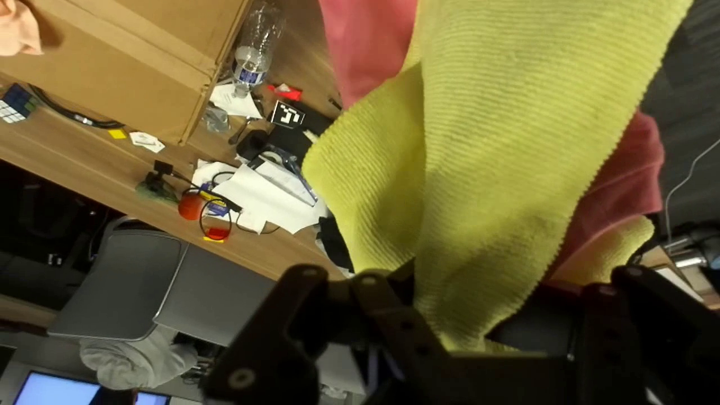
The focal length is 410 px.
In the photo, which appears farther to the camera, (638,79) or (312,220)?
(312,220)

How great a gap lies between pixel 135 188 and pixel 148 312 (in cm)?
70.4

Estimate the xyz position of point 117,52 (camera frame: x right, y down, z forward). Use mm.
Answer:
(-306, -192, 520)

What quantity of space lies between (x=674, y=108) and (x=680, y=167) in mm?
483

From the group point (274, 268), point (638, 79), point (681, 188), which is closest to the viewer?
point (638, 79)

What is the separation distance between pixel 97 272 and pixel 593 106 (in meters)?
2.40

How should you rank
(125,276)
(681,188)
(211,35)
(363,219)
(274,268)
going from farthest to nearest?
1. (681,188)
2. (125,276)
3. (274,268)
4. (211,35)
5. (363,219)

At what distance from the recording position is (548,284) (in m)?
0.12

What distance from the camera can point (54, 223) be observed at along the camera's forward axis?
244.0cm

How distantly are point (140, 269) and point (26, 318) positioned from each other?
1.33 meters

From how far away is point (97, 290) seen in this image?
1.98 metres

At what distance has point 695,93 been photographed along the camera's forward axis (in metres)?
1.89

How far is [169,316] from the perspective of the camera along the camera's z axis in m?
1.60

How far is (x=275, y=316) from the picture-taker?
10.7cm

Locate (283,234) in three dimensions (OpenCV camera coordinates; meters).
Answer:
(-0.272, 0.105, 1.445)

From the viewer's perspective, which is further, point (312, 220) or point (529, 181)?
point (312, 220)

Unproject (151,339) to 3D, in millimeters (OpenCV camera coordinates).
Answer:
(-963, 618, 1894)

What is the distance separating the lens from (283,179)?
1105 millimetres

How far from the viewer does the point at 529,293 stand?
12.3 centimetres

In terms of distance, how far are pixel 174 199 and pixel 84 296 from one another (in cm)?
115.7

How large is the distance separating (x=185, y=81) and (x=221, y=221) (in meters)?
0.90

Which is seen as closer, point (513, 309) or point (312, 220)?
point (513, 309)

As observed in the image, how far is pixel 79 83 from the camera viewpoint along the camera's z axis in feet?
1.88
